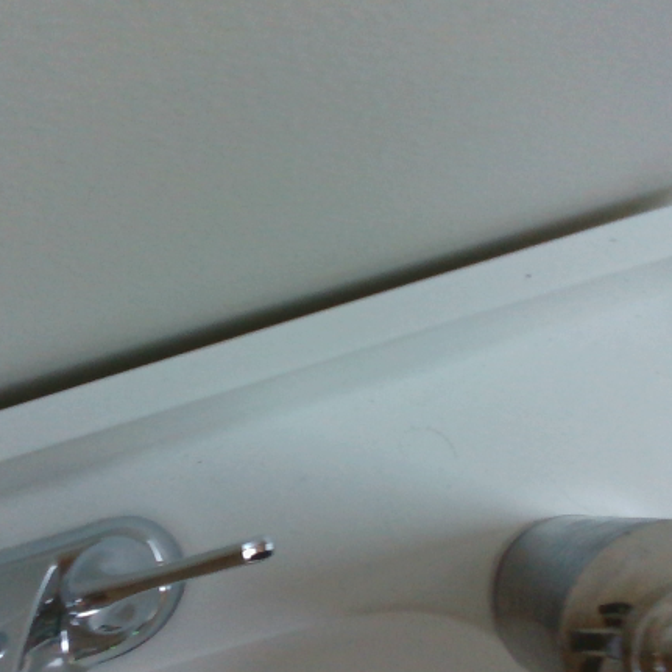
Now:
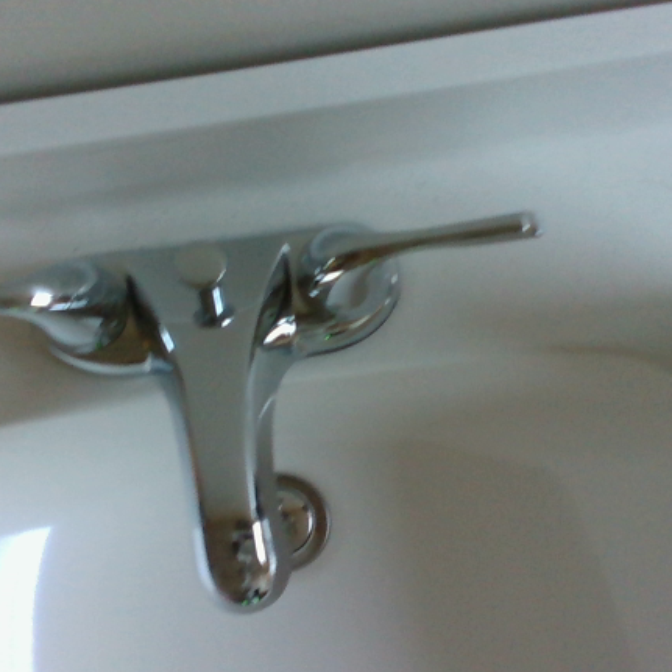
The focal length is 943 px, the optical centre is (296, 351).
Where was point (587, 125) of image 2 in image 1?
[344, 386]
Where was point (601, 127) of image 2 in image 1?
[358, 385]
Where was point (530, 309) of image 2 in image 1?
[318, 574]
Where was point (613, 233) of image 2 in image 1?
[386, 486]
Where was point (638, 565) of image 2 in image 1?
out of view
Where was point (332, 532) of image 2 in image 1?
out of view
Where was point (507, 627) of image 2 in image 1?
out of view
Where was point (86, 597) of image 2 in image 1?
out of view
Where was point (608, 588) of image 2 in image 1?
out of view
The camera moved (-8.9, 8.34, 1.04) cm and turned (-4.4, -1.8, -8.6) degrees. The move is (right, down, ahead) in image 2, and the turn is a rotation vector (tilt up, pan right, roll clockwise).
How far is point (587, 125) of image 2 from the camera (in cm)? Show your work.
In image 1: (344, 386)
Lens distortion: small
Corrected for the turn = (344, 386) rotated by (4.4, 1.8, 8.6) degrees = (373, 323)
Disparity in x = 373 − 587 = -214 px
Pixels from centre = 373 − 296 = 77 px
Depth = (focal length × move right − pixels from centre × move ahead) ÷ disparity = (943 × (-8.9) − 77 × 1.04) ÷ (-214) = (-8392.7 − 80.08) ÷ (-214) = -8472.78 ÷ (-214) = 39.6 cm
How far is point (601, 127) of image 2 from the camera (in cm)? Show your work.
In image 1: (358, 385)
Lens distortion: small
Corrected for the turn = (358, 385) rotated by (4.4, 1.8, 8.6) degrees = (387, 324)
Disparity in x = 387 − 601 = -214 px
Pixels from centre = 387 − 296 = 91 px
Depth = (focal length × move right − pixels from centre × move ahead) ÷ disparity = (943 × (-8.9) − 91 × 1.04) ÷ (-214) = (-8392.7 − 94.64) ÷ (-214) = -8487.34 ÷ (-214) = 39.7 cm
